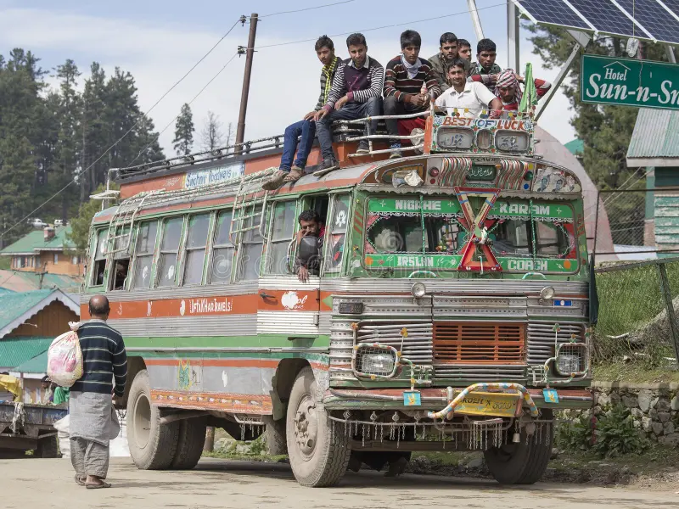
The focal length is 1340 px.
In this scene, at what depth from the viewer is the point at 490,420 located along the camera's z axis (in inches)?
490

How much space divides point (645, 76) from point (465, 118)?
3020mm

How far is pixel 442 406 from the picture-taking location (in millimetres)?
12148

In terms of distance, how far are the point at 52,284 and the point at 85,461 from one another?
64912mm

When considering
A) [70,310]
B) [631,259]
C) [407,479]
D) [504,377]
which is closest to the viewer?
[504,377]

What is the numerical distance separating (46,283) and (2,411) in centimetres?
4786

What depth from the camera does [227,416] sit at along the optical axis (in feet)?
49.7

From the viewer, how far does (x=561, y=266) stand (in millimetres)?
13070

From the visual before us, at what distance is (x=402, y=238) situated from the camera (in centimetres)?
1262

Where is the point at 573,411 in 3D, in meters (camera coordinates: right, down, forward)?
(2.92, 1.97, 16.78)

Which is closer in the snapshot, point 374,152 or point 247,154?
point 374,152

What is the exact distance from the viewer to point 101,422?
485 inches

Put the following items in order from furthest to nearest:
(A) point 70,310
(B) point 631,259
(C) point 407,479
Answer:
(A) point 70,310, (B) point 631,259, (C) point 407,479

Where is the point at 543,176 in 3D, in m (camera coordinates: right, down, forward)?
(1.99, -0.76, 13.09)

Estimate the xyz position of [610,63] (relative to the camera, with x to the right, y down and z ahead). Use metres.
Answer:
(2.98, -2.10, 14.77)

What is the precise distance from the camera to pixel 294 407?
13.3 metres

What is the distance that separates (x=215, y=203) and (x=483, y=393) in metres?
4.70

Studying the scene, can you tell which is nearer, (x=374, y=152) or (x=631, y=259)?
(x=374, y=152)

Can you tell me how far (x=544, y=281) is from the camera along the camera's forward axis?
12.7 meters

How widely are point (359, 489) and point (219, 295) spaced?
10.6 feet

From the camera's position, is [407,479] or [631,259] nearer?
[407,479]

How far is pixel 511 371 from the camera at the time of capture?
12.5 m

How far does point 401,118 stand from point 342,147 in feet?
2.20
